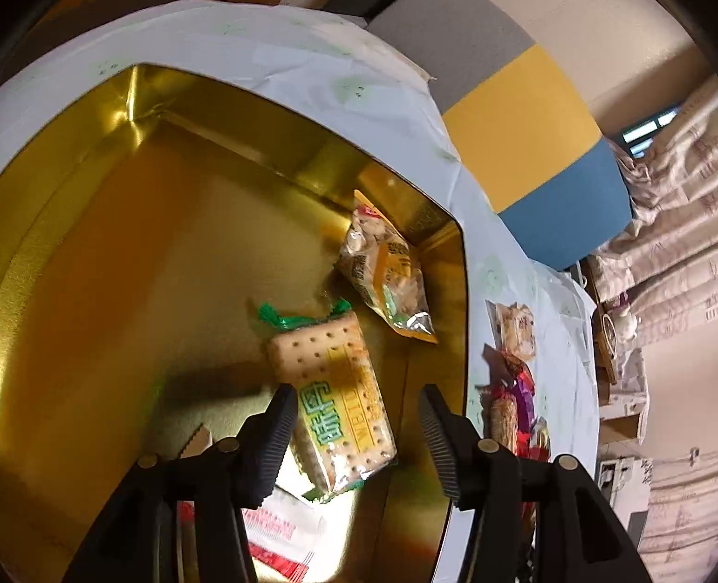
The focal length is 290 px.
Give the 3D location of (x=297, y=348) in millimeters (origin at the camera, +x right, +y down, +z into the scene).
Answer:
(-29, 27, 131)

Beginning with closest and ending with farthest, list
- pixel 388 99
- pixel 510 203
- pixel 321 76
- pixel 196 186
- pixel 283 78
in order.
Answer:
pixel 196 186 → pixel 283 78 → pixel 321 76 → pixel 388 99 → pixel 510 203

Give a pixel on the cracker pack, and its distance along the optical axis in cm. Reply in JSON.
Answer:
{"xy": [332, 398], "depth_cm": 13.1}

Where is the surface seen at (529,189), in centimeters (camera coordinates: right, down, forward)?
(56.6, -35.1, 79.4)

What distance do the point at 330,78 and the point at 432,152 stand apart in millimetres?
158

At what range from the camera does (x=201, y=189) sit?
0.498 ft

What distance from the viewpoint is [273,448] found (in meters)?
0.076

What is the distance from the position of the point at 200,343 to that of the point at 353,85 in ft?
1.076

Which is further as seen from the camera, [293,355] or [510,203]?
[510,203]

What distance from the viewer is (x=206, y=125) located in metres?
0.158

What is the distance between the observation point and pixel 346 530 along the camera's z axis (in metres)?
0.124

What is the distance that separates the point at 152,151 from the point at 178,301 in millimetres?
113

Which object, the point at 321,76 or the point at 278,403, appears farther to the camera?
the point at 321,76

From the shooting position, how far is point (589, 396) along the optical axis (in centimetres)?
54.8

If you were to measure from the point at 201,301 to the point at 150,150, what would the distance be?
0.119 meters

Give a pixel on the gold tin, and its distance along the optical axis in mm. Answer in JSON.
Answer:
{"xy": [145, 249], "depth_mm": 123}

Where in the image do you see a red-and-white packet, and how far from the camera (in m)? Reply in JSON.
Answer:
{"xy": [279, 536], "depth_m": 0.093}

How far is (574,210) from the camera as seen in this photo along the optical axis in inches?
30.43

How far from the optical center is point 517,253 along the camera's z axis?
16.13 inches

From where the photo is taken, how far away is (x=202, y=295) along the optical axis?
0.439 feet
